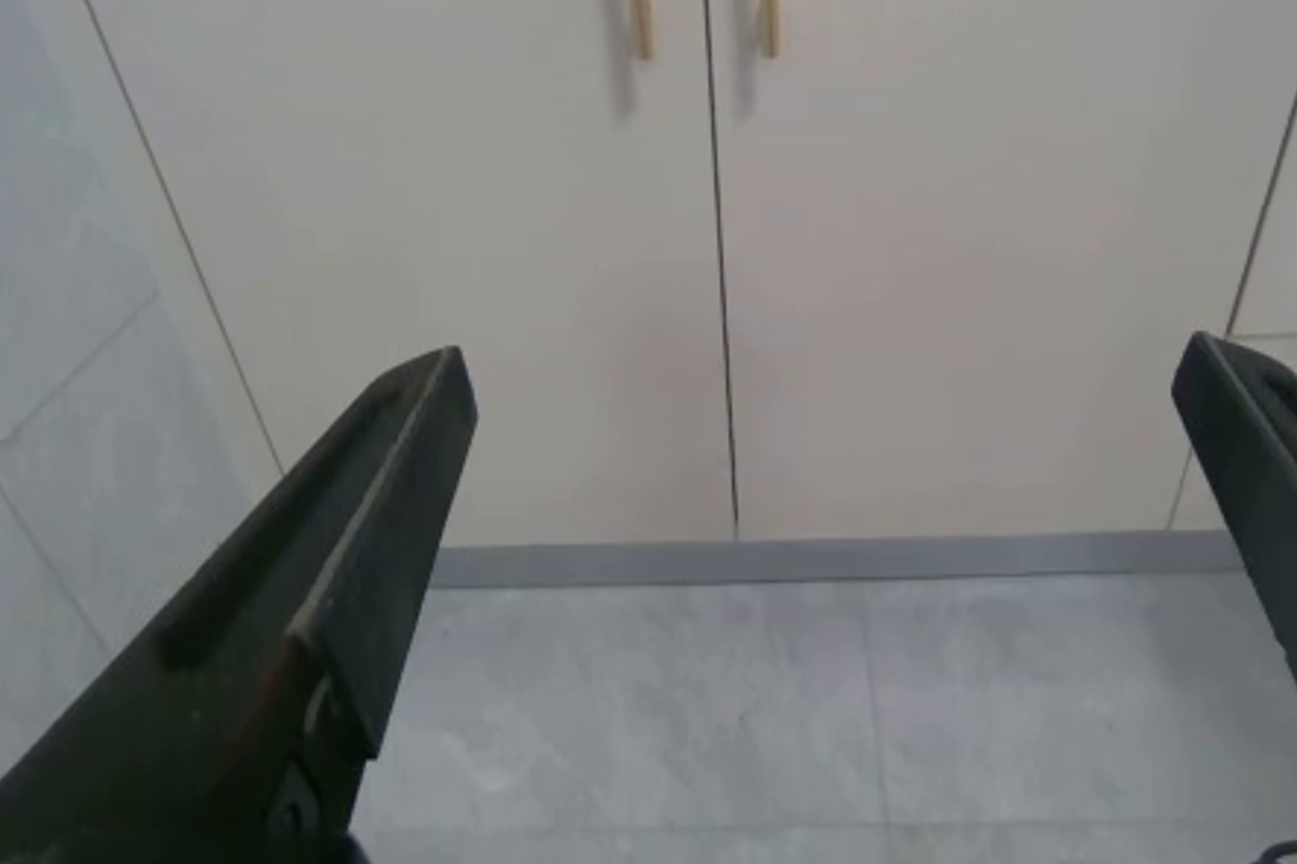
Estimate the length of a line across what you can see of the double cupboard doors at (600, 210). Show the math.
Actual size ≈ 80.7 cm
Edges: (180, 210), (1257, 210)
Apparent size = 1257 - 180 = 1077 px
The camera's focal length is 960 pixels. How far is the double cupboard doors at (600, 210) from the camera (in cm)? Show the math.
Distance = focal length × actual size / apparent size = 960 × 80.7 / 1077 = 71.9 cm
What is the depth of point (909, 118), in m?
0.669
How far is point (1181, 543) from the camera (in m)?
0.996
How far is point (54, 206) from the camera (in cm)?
63.5
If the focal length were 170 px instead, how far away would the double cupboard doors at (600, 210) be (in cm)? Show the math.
Distance = focal length × actual size / apparent size = 170 × 80.7 / 1077 = 12.7 cm
